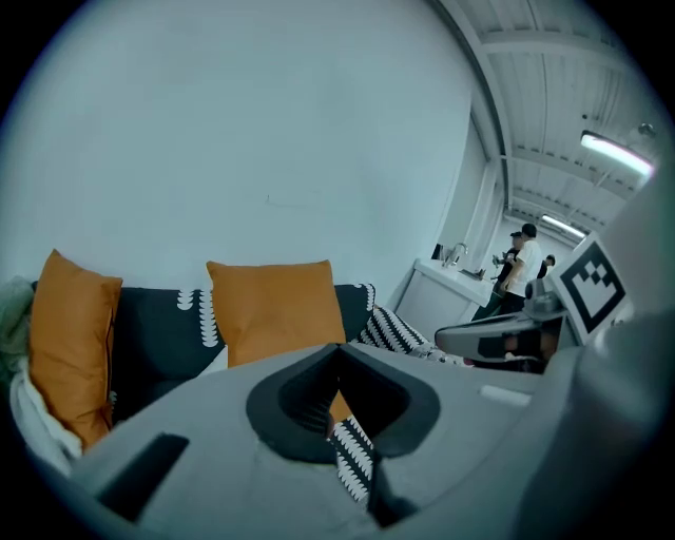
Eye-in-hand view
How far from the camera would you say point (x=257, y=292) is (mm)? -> 364 millimetres.
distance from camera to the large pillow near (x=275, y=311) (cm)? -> Depth: 36.6 centimetres.
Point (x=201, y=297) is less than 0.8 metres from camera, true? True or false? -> true
